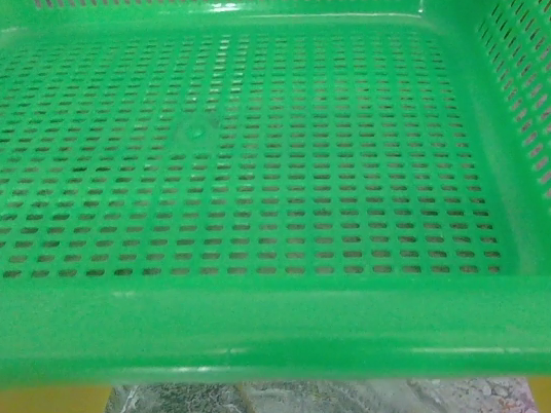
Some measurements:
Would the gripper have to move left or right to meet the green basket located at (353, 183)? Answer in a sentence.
For the green basket, it's right.
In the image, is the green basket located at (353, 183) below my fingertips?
No.
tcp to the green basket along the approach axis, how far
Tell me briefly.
0.094m or so.
